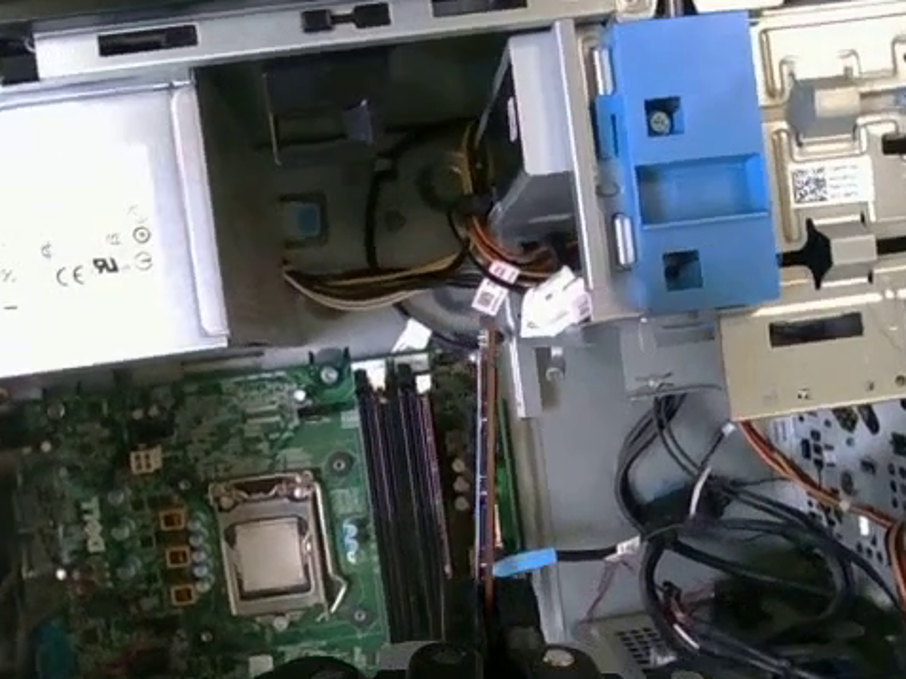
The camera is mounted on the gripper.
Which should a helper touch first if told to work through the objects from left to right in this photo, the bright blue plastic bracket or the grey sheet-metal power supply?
the grey sheet-metal power supply
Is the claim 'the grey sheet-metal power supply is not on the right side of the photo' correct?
yes
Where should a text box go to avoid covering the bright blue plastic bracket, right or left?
left
